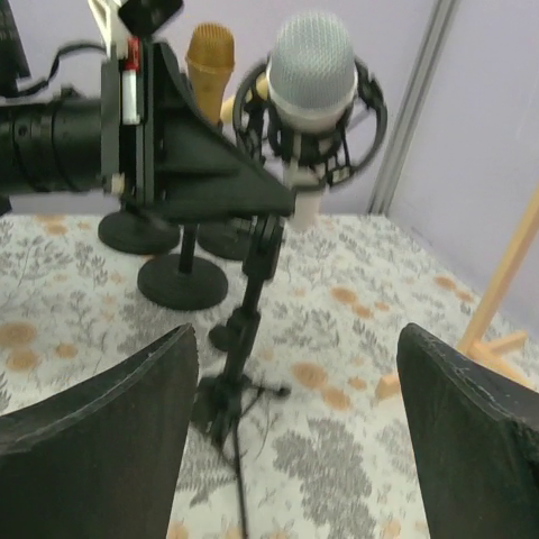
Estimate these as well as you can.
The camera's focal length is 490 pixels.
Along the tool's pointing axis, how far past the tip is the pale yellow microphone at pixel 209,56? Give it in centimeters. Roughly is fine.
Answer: 38 centimeters
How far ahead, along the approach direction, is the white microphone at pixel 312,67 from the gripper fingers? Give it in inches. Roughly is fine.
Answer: 6 inches
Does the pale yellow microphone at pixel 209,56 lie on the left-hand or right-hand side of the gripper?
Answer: left
